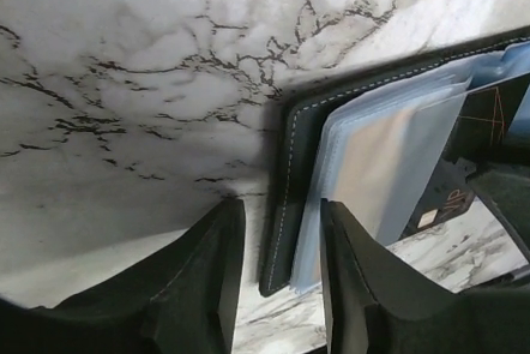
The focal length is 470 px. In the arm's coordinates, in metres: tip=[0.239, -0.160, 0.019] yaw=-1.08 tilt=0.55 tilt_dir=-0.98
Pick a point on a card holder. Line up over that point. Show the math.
Card holder: at (309, 108)
Going straight down, the gripper lands at: (274, 203)
Offset right in the image ≈ 0.011 m
Offset up in the image ≈ 0.036 m
Image right, in the arm's axes = (cos(yaw), sin(yaw)) = (cos(-1.08), sin(-1.08)) = (0.471, -0.882)
Image up, in the arm's axes = (-sin(yaw), cos(yaw)) = (0.882, 0.471)
Move = offset right · image right + offset up · image up = 0.011 · (0.471, -0.882) + 0.036 · (0.882, 0.471) = (0.037, 0.007) m
Goal = tip + move = (0.239, -0.160) + (0.037, 0.007) = (0.276, -0.153) m
Length of the move = √(0.037² + 0.007²) = 0.038 m
Lined up already (within 0.02 m)? 0.038 ≥ 0.02, so no
